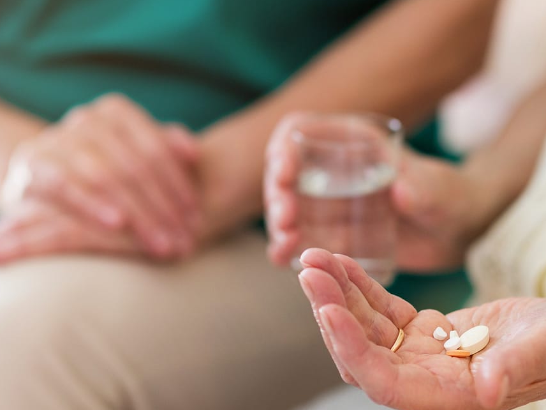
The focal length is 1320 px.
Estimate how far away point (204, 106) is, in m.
0.99
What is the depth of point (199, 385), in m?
0.85
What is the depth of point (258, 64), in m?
0.98
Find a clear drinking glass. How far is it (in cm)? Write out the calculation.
Position in the image: (350, 188)
Edge pixels: (340, 114), (372, 277)
Apparent size = √((372 − 340)² + (277 − 114)²) = 166 px
True size ≈ 9.8 cm
Depth = focal length × true size ÷ apparent size = 1320 × 9.8 ÷ 166 = 77.9 cm
